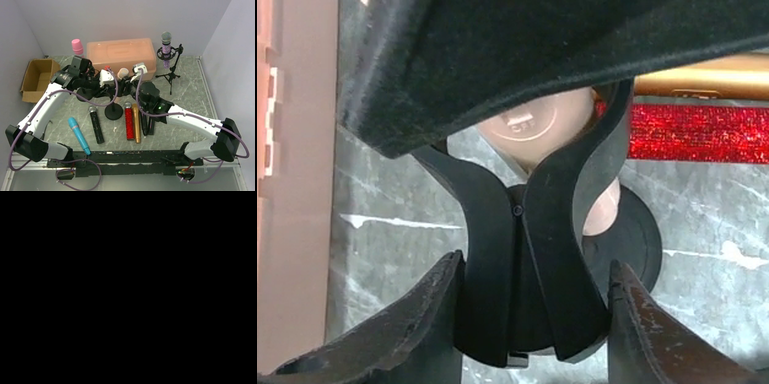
(1) Between the spot at pixel (754, 334) and the clip near (555, 194), what's the distance? No need to be exact.
Solution: Around 297 mm
(2) Does the clip near (555, 194) sit beyond the 55 mm mark from the camera? (Y/N)
Solution: Y
(3) what is distance of the spot at pixel (415, 305) to the camera
No need to be exact.
Solution: Around 107 mm
(4) From the camera, how far is the spot at pixel (754, 334)? No need to be exact.
Solution: Around 355 mm
(5) How far is the spot at pixel (546, 263) from where the picture was taken? No need to be exact.
Solution: Around 121 mm
(6) farther from camera: the spot at pixel (282, 150) than the spot at pixel (566, 260)? (Y/N)
Solution: Y
(7) Does the camera see the spot at pixel (481, 245) at a greater distance than the spot at pixel (678, 244)? (Y/N)
Solution: N
(8) How far would I have to move to get from the spot at pixel (678, 244) to the spot at pixel (546, 263) in a straight line? No need to be exact.
Solution: Around 279 mm
